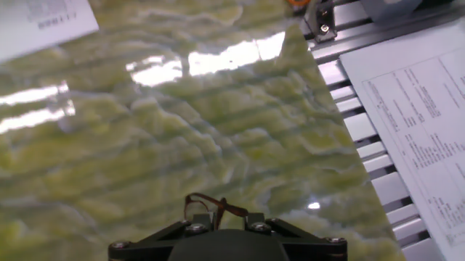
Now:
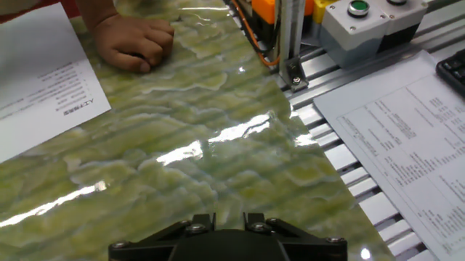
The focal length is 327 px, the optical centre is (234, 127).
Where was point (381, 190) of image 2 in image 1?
[395, 169]
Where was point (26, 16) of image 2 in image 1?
out of view
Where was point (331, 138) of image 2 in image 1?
[353, 104]
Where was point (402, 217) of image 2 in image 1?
[412, 202]
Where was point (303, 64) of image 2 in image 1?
[334, 10]
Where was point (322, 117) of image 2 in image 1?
[347, 79]
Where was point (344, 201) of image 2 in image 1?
[357, 177]
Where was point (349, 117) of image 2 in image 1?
[375, 83]
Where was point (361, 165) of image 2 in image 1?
[380, 140]
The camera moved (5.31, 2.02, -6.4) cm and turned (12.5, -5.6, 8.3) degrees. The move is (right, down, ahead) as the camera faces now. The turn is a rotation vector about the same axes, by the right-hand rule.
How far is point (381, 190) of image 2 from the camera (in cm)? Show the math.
Match in image 1: (395, 169)
Lens distortion: small
With the camera's turn undone = (395, 169) rotated by (-12.5, 5.6, -8.3) degrees = (456, 220)
Parallax in x = 456 - 381 = 75 px
Pixels from centre = 456 - 234 = 222 px
Depth = (focal length · move right - pixels from centre · move ahead) / parallax = (327 · 5.31 - 222 · (-6.4)) / 75 = (1736.37 - (-1420.8)) / 75 = 3157.17 / 75 = 42.1 cm
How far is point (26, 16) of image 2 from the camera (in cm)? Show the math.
Match in image 1: out of view, so can't triangulate
Estimated depth ≈ 66.3 cm
